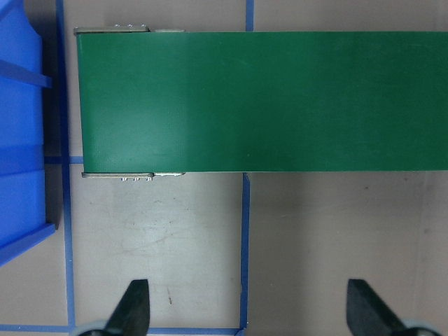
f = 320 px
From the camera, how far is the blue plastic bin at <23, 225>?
37.9 centimeters
